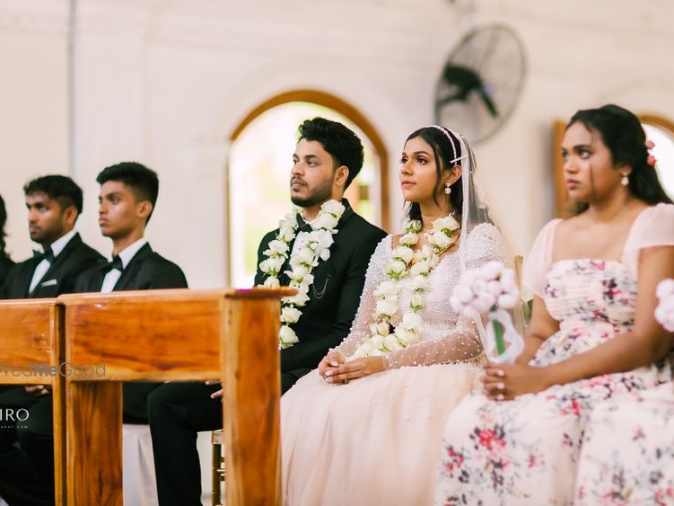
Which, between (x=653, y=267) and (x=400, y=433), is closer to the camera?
(x=653, y=267)

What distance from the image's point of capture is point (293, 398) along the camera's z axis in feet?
11.7

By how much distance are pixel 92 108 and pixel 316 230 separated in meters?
3.52

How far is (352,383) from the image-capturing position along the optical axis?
3.45 m

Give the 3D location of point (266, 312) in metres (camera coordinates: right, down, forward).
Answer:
(-0.19, 0.16, 2.81)

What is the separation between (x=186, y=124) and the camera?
7.46 m

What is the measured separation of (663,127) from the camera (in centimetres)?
926

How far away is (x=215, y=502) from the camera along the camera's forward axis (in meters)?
4.06

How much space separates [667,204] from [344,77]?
5.38 metres

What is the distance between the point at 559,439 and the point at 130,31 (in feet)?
17.7

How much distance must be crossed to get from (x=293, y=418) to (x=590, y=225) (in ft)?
3.90

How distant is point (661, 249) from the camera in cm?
276

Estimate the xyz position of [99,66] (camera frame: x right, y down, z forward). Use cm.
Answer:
(-161, -126, 709)

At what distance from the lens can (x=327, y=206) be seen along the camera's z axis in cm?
406

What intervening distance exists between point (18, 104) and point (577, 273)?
506 centimetres

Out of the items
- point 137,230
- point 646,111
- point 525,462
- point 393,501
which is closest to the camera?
point 525,462

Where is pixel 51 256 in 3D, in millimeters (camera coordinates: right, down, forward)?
(-1357, 17, 4998)

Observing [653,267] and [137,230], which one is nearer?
[653,267]

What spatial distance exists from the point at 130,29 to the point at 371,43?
1.93 metres

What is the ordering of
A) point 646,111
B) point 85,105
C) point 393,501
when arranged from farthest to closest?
point 646,111, point 85,105, point 393,501

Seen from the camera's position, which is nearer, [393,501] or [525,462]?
[525,462]

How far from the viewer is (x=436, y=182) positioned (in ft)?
12.3

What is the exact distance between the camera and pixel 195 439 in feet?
12.6
